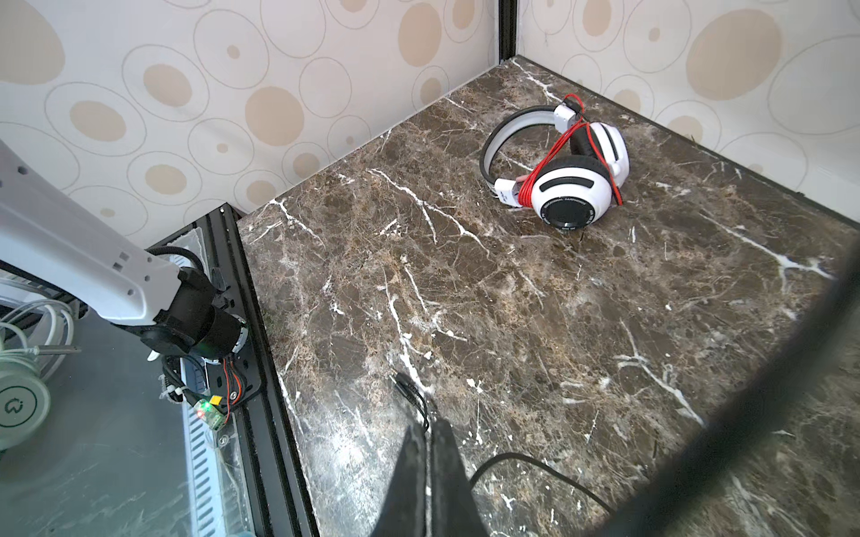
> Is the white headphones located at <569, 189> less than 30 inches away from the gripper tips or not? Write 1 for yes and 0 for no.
1
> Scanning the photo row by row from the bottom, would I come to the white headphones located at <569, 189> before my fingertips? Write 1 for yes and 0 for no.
0
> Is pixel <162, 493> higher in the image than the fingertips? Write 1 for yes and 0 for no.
0
